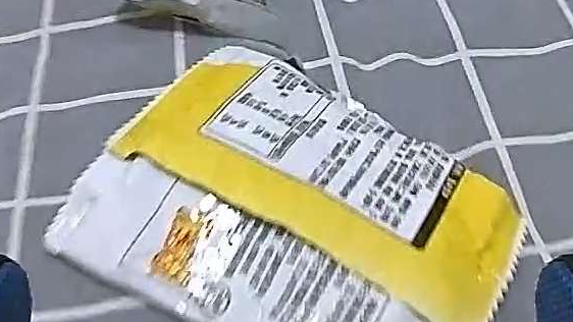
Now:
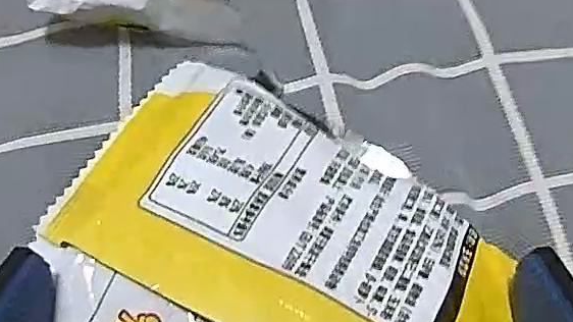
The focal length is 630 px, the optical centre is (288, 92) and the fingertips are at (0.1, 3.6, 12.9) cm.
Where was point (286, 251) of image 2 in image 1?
[311, 171]
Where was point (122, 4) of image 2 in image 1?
out of view
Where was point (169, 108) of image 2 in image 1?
[218, 72]
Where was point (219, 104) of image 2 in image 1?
[262, 74]
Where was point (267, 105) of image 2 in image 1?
[298, 78]
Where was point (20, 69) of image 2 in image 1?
[91, 47]
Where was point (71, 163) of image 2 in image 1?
[137, 114]
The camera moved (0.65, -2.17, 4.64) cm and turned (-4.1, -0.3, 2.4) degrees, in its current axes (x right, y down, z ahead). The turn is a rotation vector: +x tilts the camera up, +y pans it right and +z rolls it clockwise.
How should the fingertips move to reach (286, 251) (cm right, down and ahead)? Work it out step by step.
Match in image 1: (311, 171)
Lens distortion: small
Corrected for the turn = (311, 171) rotated by (4.1, 0.3, -2.4) degrees = (316, 124)
Disparity in y = 124 - 251 = -127 px
Pixels from centre = 124 - 92 = 32 px
Depth = (focal length * move down - pixels from centre * move ahead) / disparity = (630 * (-2.17) - 32 * 4.64) / (-127) = (-1367.1 - 148.48) / (-127) = -1515.58 / (-127) = 11.9 cm
Right of the camera = (x - centre x) * depth / focal length = (286 - 288) * 11.9 / 630 = 0.0 cm
Down from the camera = (y - centre y) * depth / focal length = (251 - 92) * 11.9 / 630 = 3.0 cm
From the fingertips = (right, down, depth) - fingertips = (0.0, 3.0, 11.9) - (0.1, 3.6, 12.9) = (-0.1, -0.6, -1.0) cm
Is that point where the fingertips would close? yes
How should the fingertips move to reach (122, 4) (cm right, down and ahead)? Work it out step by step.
Match in image 1: out of view, so can't triangulate
Estimated depth ≈ 15.6 cm
Right of the camera = (x - centre x) * depth / focal length = (122 - 288) * 15.6 / 630 = -4.1 cm
Down from the camera = (y - centre y) * depth / focal length = (4 - 92) * 15.6 / 630 = -2.2 cm
From the fingertips = (right, down, depth) - fingertips = (-4.1, -2.2, 15.6) - (0.1, 3.6, 12.9) = (-4.2, -5.8, 2.7) cm
Is that point where the fingertips would close? no
